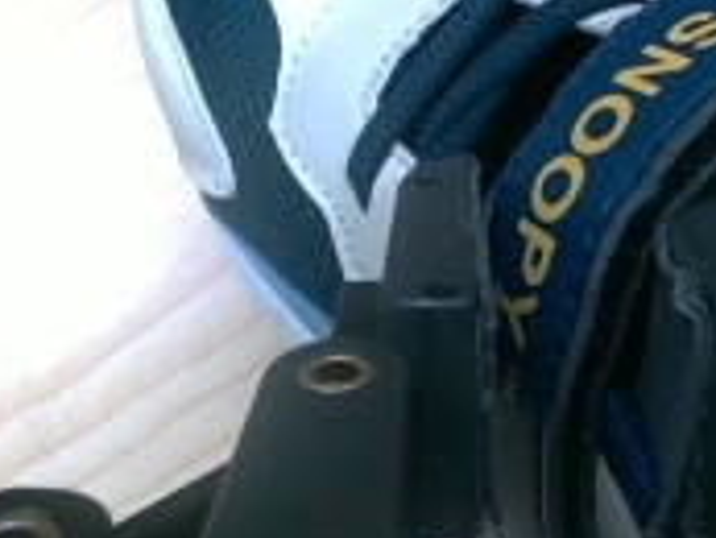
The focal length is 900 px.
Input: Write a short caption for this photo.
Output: Gripper at a Snoopy shoe's strap
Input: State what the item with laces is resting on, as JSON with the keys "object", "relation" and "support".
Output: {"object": "shoe", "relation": "on", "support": "light wooden surface"}
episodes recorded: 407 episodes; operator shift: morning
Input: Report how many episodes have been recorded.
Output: 407 episodes
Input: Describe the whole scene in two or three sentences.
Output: A white and dark blue shoe with dark laces sits on a pale wooden surface, seen close up. A navy strap with SNOOPY in yellow letters curves along the right side. Black gripper parts reach in from the bottom, next to the strap, and the left of the picture is brightly lit.
Input: Relative to the camera, is the spot at pixel (358, 424) farther off than the spot at pixel (242, 105)? (yes/no)
Output: no
Input: Estimate the distance from the camera to the navy strap @ (651, 151).
Output: Depth: 3.5in.
